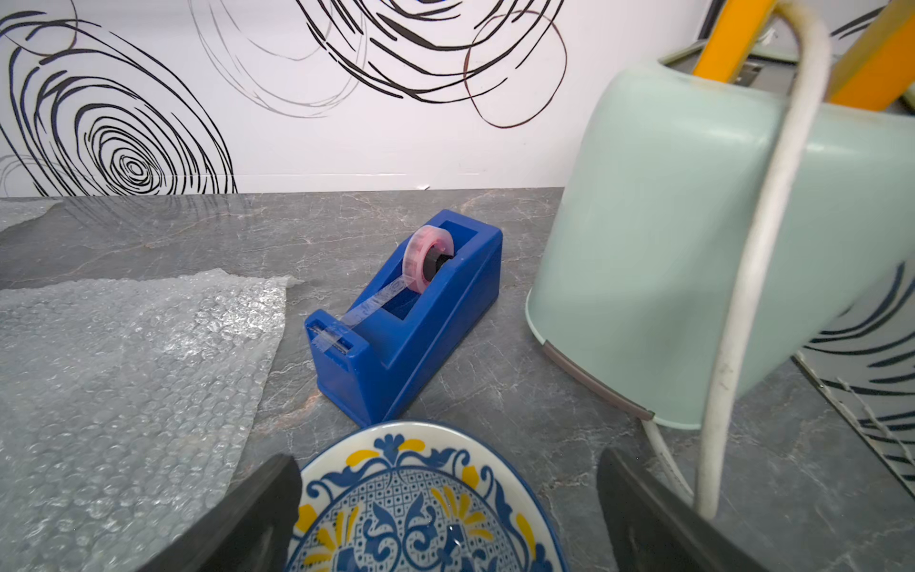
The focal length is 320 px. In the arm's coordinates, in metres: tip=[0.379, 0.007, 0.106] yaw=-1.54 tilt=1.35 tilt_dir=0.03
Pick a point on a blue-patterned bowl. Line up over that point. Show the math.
Blue-patterned bowl: at (414, 499)
Going straight down, the gripper lands at: (455, 542)
Gap right in the picture: about -0.019 m
Gap up in the picture: about 0.015 m
Picture right, in the arm's axes = (cos(yaw), sin(yaw)) = (cos(-1.54), sin(-1.54)) = (0.031, -1.000)
Picture up, in the arm's axes = (-sin(yaw), cos(yaw)) = (1.000, 0.031)
Move = gap right * picture right + gap up * picture up = -0.019 * (0.031, -1.000) + 0.015 * (1.000, 0.031) = (0.014, 0.019) m
Target = tip + move = (0.379, 0.007) + (0.014, 0.019) = (0.393, 0.026) m
Distance to move = sqrt(0.014^2 + 0.019^2) = 0.024 m
Lined up already (within 0.02 m)? 0.024 >= 0.02, so no
